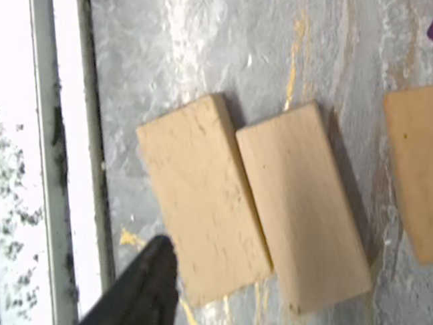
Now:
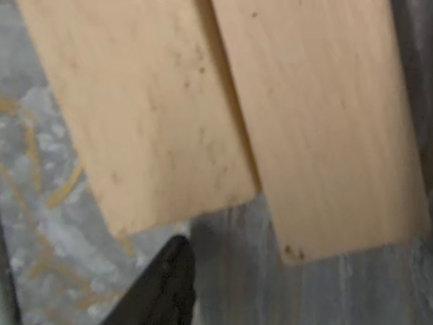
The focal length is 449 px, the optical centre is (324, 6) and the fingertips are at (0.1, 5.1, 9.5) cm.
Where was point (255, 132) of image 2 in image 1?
[268, 232]
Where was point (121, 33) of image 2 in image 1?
[199, 184]
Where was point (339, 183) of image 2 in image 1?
[314, 258]
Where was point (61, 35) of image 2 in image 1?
[169, 188]
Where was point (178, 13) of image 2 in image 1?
[227, 169]
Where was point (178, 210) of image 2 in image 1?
[228, 286]
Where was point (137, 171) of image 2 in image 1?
[207, 263]
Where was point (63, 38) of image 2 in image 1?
[170, 189]
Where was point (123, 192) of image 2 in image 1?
[199, 277]
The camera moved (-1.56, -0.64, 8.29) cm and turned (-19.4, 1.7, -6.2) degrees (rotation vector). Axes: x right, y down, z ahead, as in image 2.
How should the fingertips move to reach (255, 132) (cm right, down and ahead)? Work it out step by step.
In image 1: (268, 232)
Lens distortion: small, but non-square pixels can throw off triangulation
Depth ≈ 7.8 cm
Right of the camera ≈ -1.2 cm
Down from the camera ≈ 2.0 cm
From the fingertips = (right, down, depth) − fingertips = (-1.2, 2.0, 7.8) − (0.1, 5.1, 9.5) = (-1.3, -3.1, -1.7) cm
Between the fingers? no
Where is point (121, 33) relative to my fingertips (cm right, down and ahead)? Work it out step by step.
In image 1: (199, 184)
Lens distortion: small
Corrected for the turn = (199, 184) rotated by (19.4, -1.7, 6.2) degrees = (184, 10)
Shift in x = 184 − 121 = 63 px
Pixels from centre = 184 − 324 = -140 px
Depth = (focal length × move right − pixels from centre × move ahead) ÷ shift = (449 × (-1.56) − (-140) × 8.29) ÷ 63 = (-700.44 − (-1160.6)) ÷ 63 = 460.16 ÷ 63 = 7.3 cm
Right of the camera = (x − centre x) × depth ÷ focal length = (121 − 324) × 7.3 ÷ 449 = -3.3 cm
Down from the camera = (y − centre y) × depth ÷ focal length = (33 − 6) × 7.3 ÷ 449 = 0.4 cm
From the fingertips = (right, down, depth) − fingertips = (-3.3, 0.4, 7.3) − (0.1, 5.1, 9.5) = (-3.4, -4.7, -2.2) cm
Between the fingers? no
